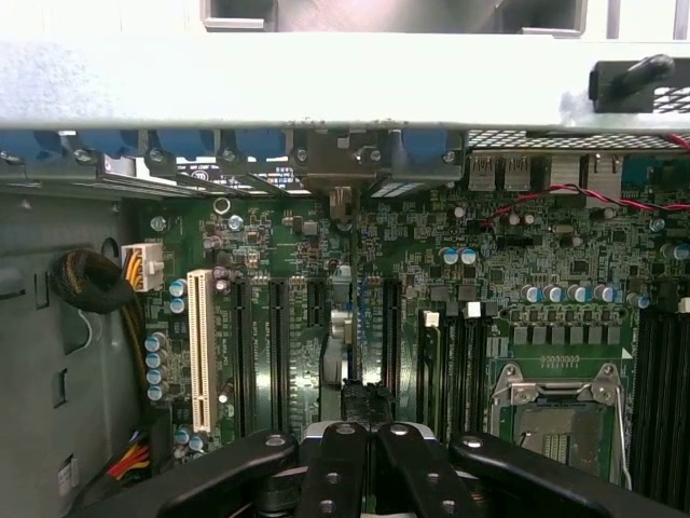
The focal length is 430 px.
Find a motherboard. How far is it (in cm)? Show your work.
Pixel: (492, 324)
Edges: (145, 306), (637, 330)
Size in the image = √((637 − 145)² + (330 − 306)²) = 493 px
Actual size ≈ 27.3 cm
Distance from the camera = focal length × actual size ÷ size in the image = 430 × 27.3 ÷ 493 = 23.8 cm
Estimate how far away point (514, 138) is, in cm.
16.8
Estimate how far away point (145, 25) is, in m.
0.234
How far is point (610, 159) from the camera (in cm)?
19.6
